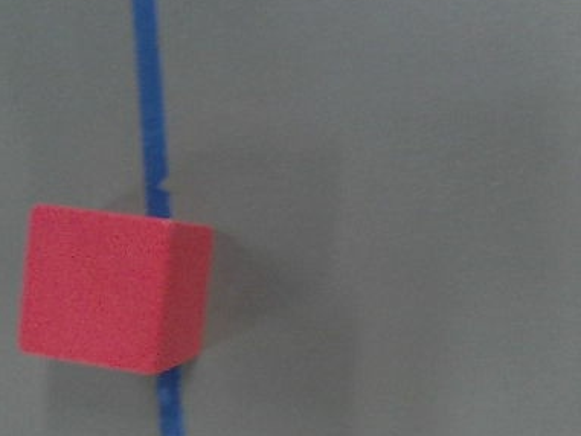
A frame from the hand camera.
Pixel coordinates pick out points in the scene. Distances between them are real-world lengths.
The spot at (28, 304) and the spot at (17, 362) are 3 in apart.
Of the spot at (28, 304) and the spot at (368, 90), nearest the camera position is the spot at (28, 304).
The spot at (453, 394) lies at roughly 10 in from the camera.
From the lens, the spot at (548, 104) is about 10 in away.
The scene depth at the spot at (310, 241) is 10 in.
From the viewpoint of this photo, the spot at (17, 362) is 11 in away.
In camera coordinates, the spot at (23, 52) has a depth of 11 in.
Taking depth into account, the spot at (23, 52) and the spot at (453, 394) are 8 in apart.
